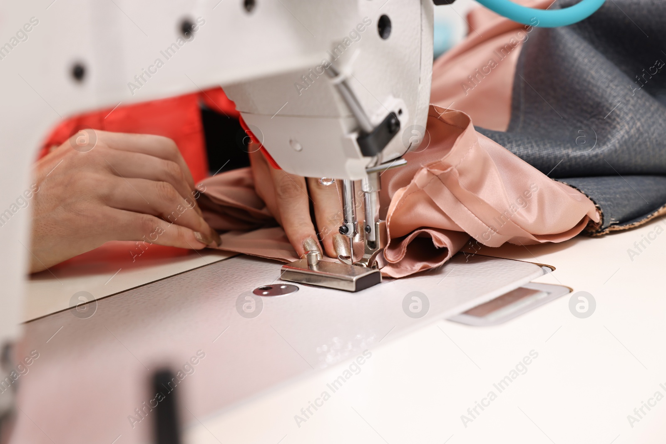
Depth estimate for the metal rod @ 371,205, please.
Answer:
24.0 in.
